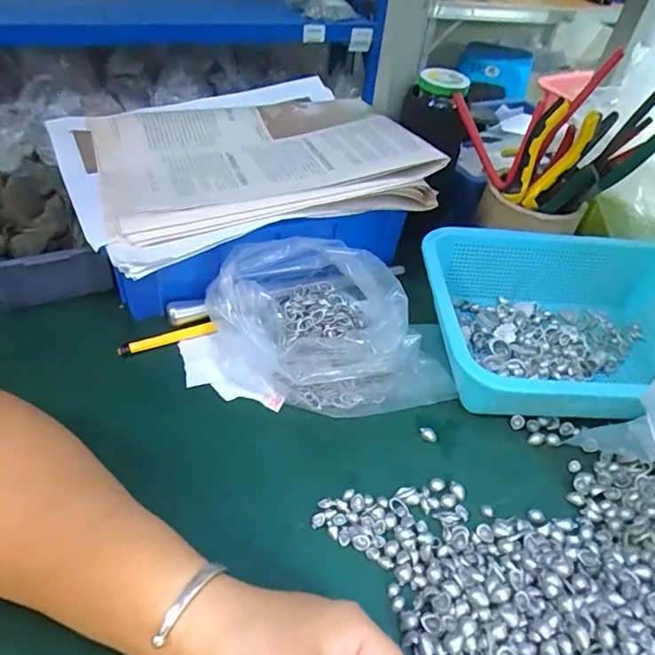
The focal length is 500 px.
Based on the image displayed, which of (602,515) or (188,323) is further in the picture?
(188,323)

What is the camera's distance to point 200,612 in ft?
0.72

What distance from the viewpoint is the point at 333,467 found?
0.36 meters

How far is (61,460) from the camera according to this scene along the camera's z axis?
0.27 metres

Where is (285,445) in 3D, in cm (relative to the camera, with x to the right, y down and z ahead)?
(-3.2, 8.9, 37.4)

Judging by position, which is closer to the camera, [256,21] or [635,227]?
[635,227]

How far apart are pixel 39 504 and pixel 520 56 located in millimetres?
2151

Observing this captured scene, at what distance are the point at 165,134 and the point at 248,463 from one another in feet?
1.09

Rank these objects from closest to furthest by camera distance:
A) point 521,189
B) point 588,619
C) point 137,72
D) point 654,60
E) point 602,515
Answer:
1. point 588,619
2. point 602,515
3. point 521,189
4. point 654,60
5. point 137,72

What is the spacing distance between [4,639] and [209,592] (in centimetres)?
13.6

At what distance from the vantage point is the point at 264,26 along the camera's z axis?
2098 millimetres

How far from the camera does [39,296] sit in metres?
0.45

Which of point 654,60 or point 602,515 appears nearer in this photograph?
point 602,515

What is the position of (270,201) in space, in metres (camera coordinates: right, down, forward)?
(-0.046, -0.101, 0.399)

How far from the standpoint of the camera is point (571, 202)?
45.7 cm

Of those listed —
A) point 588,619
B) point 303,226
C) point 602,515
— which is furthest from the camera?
point 303,226

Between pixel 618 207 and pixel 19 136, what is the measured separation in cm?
245.5

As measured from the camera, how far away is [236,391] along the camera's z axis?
0.41m

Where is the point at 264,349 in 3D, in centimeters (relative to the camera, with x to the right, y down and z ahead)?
(-5.0, 1.7, 39.5)

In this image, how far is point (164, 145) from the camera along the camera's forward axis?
1.585 ft

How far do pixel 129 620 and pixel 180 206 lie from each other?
0.28m

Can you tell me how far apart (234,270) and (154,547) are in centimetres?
21.3

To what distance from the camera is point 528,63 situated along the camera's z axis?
1.87m
